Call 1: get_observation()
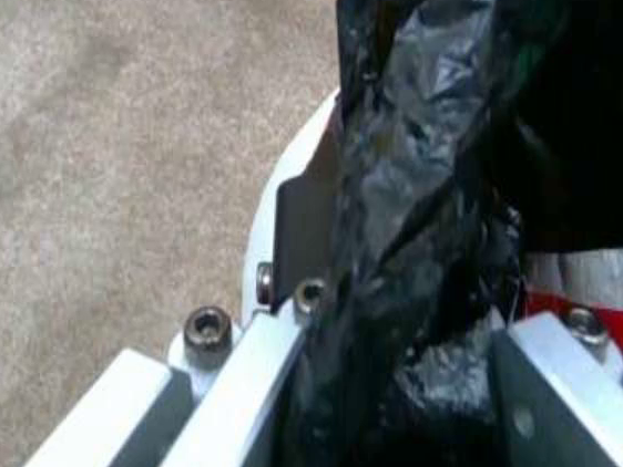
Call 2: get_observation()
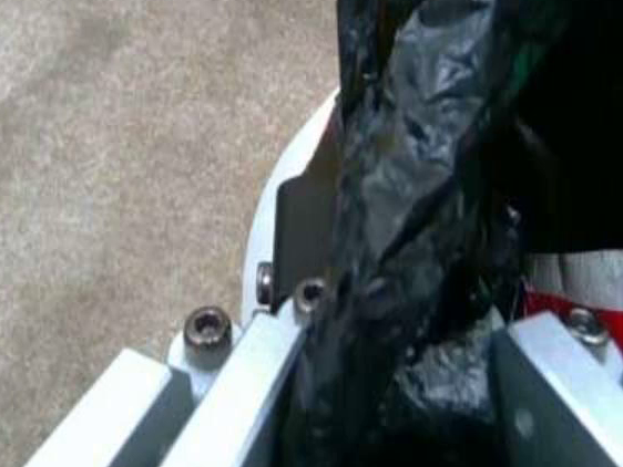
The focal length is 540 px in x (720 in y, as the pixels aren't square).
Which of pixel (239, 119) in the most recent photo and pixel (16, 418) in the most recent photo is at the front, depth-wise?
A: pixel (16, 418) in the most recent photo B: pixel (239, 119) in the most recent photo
A

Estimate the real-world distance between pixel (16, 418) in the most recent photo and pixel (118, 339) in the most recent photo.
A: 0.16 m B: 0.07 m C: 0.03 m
B

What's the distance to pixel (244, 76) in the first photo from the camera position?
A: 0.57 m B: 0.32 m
A

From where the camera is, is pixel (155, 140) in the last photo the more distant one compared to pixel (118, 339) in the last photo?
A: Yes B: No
A

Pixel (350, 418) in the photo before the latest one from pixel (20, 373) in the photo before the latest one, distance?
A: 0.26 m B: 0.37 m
B

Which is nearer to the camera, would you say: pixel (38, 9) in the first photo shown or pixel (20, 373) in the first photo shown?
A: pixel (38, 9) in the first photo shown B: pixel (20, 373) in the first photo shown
B

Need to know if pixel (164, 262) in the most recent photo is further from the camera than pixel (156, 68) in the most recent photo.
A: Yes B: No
B

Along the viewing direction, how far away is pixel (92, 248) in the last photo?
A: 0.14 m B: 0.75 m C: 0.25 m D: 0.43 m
D

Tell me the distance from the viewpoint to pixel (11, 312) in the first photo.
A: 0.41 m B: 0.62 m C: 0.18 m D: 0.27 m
A

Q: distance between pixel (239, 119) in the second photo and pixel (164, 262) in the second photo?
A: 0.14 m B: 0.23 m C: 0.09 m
A

